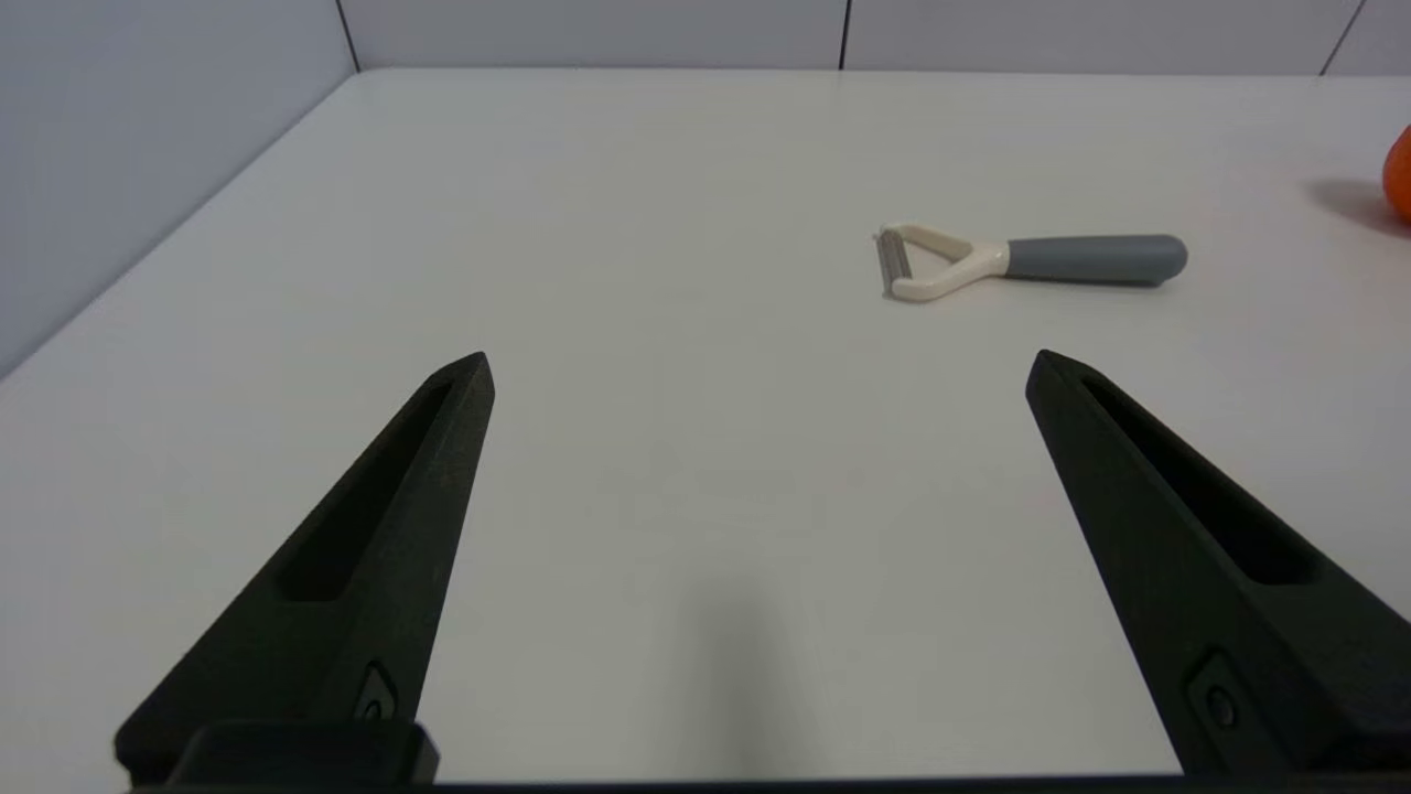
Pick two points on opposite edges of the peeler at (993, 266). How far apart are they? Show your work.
True span ≈ 13.9 cm
Edges: (880, 261), (1176, 274)
Span in the image = √((1176 - 880)² + (274 - 261)²) = 296 px
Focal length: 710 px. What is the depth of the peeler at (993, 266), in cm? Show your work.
Depth = focal length · true span / span in the image = 710 · 13.9 / 296 = 33.3 cm
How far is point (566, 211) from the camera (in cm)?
40.5
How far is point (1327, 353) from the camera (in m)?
0.311
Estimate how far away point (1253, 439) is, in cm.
27.2
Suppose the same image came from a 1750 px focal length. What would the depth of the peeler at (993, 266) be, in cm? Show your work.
Depth = focal length · true span / span in the image = 1750 · 13.9 / 296 = 82.2 cm
